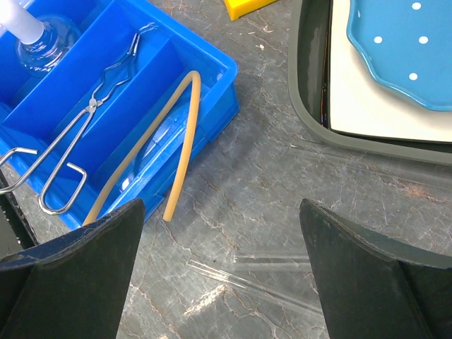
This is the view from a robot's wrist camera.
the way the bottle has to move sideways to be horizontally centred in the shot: right.
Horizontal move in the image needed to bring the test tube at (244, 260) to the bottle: left.
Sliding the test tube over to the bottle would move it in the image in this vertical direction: up.
